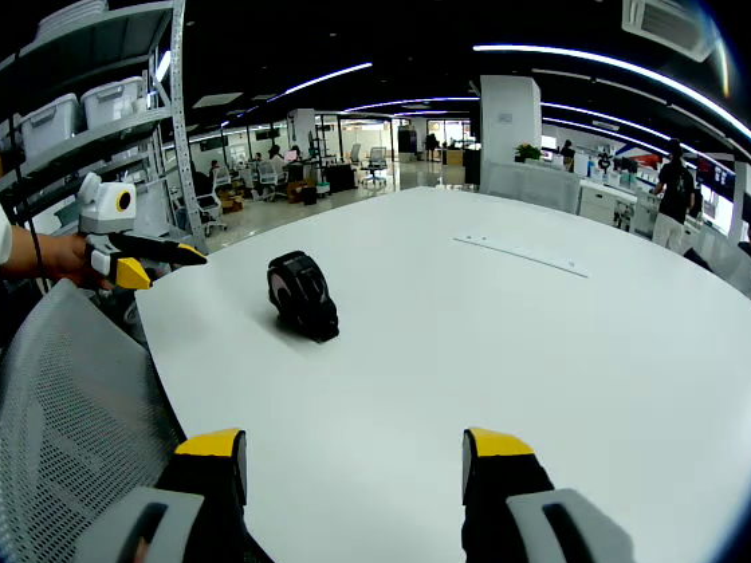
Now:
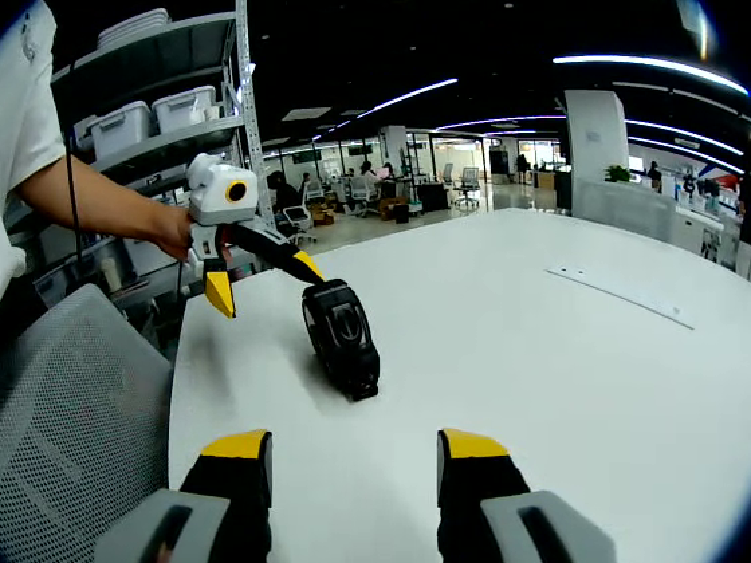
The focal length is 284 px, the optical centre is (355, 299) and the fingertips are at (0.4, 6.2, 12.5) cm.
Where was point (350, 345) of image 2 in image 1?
[316, 298]
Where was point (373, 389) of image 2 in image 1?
[335, 331]
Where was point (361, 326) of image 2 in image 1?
[322, 284]
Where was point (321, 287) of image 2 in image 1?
[285, 257]
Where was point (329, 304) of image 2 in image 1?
[297, 269]
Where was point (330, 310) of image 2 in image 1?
[299, 273]
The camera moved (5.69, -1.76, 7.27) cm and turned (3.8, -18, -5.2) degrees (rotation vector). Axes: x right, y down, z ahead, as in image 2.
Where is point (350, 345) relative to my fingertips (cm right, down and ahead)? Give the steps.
In image 1: (316, 298)
Lens distortion: small
Without the rotation = (316, 298) rotated by (-3.8, 18, 5.2) degrees = (405, 318)
Parallax in x = 405 − 350 = 55 px
Pixels from centre = 405 − 355 = 50 px
Depth = (focal length × move right − pixels from centre × move ahead) / parallax = (284 × 5.69 − 50 × 7.27) / 55 = (1615.96 − 363.5) / 55 = 1252.46 / 55 = 22.8 cm
Right of the camera = (x − centre x) × depth / focal length = (350 − 355) × 22.8 / 284 = -0.4 cm
Down from the camera = (y − centre y) × depth / focal length = (345 − 299) × 22.8 / 284 = 3.7 cm
Offset = (right, down, depth) − fingertips = (-0.4, 3.7, 22.8) − (0.4, 6.2, 12.5) = (-0.8, -2.5, 10.3) cm
Is that point where the fingertips would close? no
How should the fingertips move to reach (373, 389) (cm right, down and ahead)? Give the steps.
In image 1: (335, 331)
Lens distortion: small
Without the rotation = (335, 331) rotated by (-3.8, 18, 5.2) degrees = (422, 354)
Parallax in x = 422 − 373 = 49 px
Pixels from centre = 422 − 355 = 67 px
Depth = (focal length × move right − pixels from centre × move ahead) / parallax = (284 × 5.69 − 67 × 7.27) / 49 = (1615.96 − 487.09) / 49 = 1128.87 / 49 = 23.0 cm
Right of the camera ≈ 1.5 cm
Down from the camera ≈ 7.5 cm
Offset = (right, down, depth) − fingertips = (1.5, 7.5, 23.0) − (0.4, 6.2, 12.5) = (1.1, 1.3, 10.5) cm
Is that point where the fingertips would close? no
